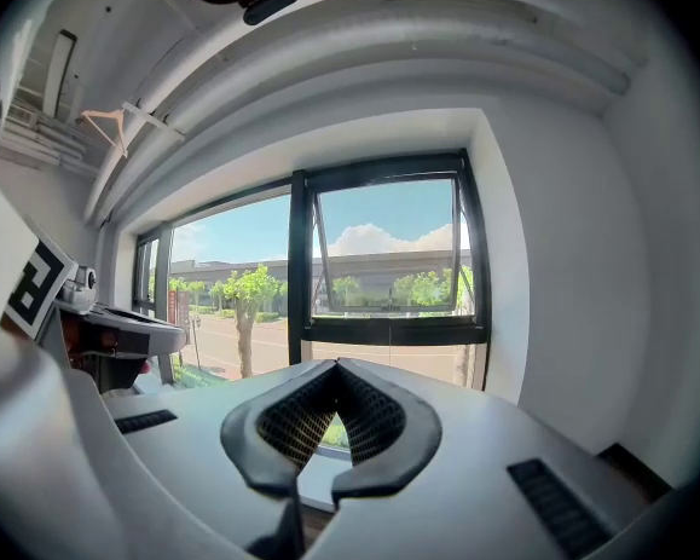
Seen from the camera, the spot at (x=381, y=123) lies at a depth of 60.8 centimetres.
The actual distance between the spot at (x=381, y=123) and the spot at (x=306, y=323) is close to 97.7 centimetres.
Ranking the spot at (x=306, y=323) and the spot at (x=501, y=348) by depth, the farther comes out as the spot at (x=306, y=323).
Along the camera's viewing axis, the spot at (x=455, y=174) is 77.4 centimetres out.
The spot at (x=219, y=150) appears at a camera distance of 74.8 centimetres.
